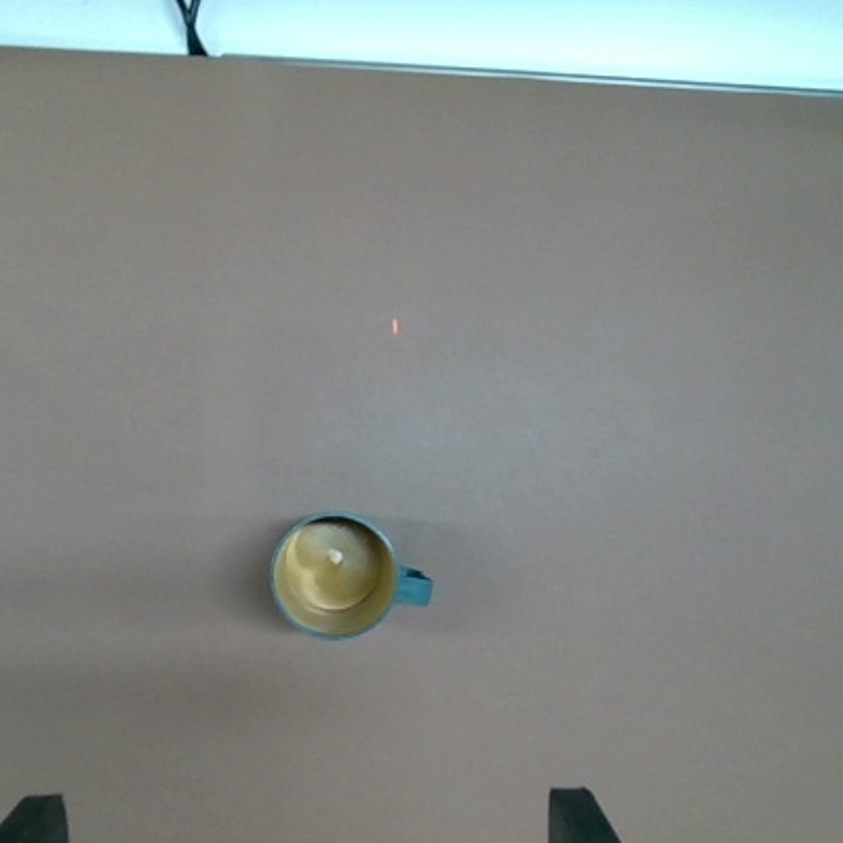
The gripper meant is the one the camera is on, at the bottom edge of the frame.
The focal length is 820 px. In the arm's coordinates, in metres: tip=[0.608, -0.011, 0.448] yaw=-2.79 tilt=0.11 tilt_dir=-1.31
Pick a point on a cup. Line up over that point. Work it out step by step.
Cup: pixel (338, 574)
Spot straight below the gripper: (338, 586)
Error right in the image ~ 0.000 m
Error up in the image ~ 0.009 m
Image right, in the arm's axes = (cos(yaw), sin(yaw)) = (cos(-2.79), sin(-2.79)) = (-0.939, -0.344)
Image up, in the arm's axes = (-sin(yaw), cos(yaw)) = (0.344, -0.939)
Move = error right * image right + error up * image up = 0.000 * (-0.939, -0.344) + 0.009 * (0.344, -0.939) = (0.003, -0.008) m
New position = tip + move = (0.608, -0.011) + (0.003, -0.008) = (0.611, -0.019) m
Length of the move = sqrt(0.003**2 + (-0.008)**2) = 0.009 m
Lined up already (within 0.02 m)? 0.009 < 0.02, so yes
